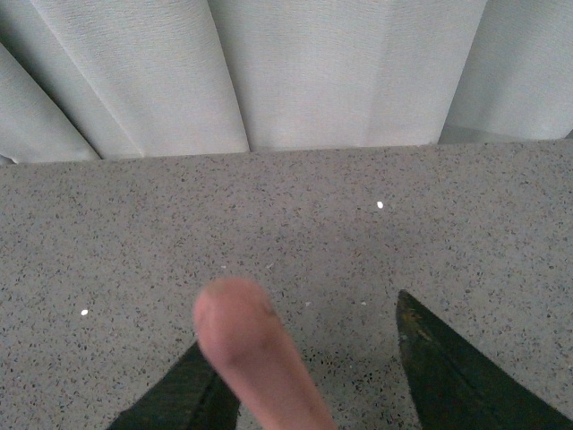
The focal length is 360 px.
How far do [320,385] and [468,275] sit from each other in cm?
12.4

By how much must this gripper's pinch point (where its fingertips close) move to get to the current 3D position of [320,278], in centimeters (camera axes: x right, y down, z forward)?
(1.6, 1.9, 15.0)

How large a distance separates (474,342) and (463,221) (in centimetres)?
8.6

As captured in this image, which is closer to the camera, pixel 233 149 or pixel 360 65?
pixel 360 65

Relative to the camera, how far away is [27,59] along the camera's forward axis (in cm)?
24.9

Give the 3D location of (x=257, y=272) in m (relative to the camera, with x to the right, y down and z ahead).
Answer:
(-0.021, 0.038, 0.256)

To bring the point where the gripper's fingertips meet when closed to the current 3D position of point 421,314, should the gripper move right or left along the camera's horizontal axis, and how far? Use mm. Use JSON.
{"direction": "right", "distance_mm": 25}

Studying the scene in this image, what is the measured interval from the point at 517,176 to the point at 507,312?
0.363 feet

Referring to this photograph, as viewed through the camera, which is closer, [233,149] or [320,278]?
[320,278]

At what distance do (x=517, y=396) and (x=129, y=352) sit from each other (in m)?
0.236

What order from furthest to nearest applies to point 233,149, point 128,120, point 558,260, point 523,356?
point 233,149 > point 128,120 > point 558,260 > point 523,356

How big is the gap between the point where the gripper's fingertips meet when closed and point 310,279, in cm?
15.1

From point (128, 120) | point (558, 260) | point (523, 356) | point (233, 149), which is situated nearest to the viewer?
point (523, 356)

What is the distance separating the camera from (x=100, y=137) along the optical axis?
31.2 cm

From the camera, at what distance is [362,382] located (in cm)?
21.7

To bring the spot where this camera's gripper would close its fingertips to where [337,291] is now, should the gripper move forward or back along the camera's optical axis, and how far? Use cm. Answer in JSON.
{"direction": "forward", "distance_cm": 14.4}

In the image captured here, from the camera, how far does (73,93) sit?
27.1 cm

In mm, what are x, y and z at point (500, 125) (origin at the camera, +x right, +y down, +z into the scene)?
(185, -81, 307)

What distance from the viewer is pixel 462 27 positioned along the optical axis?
0.214 metres

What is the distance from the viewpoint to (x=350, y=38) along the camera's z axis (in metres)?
0.215

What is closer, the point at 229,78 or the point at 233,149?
the point at 229,78

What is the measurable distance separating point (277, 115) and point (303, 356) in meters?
0.182

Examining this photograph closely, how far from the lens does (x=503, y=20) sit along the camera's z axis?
0.237 meters

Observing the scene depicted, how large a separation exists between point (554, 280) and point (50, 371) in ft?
1.122

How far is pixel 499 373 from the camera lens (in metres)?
0.068

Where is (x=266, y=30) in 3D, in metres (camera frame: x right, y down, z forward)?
(-0.013, -0.119, 0.223)

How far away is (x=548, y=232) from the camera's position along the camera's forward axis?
0.250 metres
